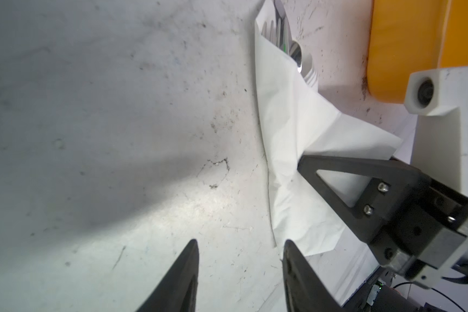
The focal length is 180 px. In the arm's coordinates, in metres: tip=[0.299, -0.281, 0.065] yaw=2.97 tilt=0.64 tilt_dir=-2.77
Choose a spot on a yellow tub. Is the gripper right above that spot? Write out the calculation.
Yellow tub: pixel (426, 23)
Spot straight below the gripper: (205, 211)
Error right in the image ≈ 0.190 m
Error up in the image ≈ 0.140 m
Image right, in the arm's axes = (cos(yaw), sin(yaw)) = (cos(2.97), sin(2.97)) = (-0.985, 0.171)
Image up, in the arm's axes = (-sin(yaw), cos(yaw)) = (-0.171, -0.985)
Move = error right × image right + error up × image up = 0.190 × (-0.985, 0.171) + 0.140 × (-0.171, -0.985) = (-0.211, -0.105) m
New position = tip + move = (0.299, -0.281) + (-0.211, -0.105) = (0.088, -0.386) m
Length of the move = √((-0.211)² + (-0.105)²) = 0.236 m
Lined up (within 0.02 m)? 0.236 ≥ 0.02, so no
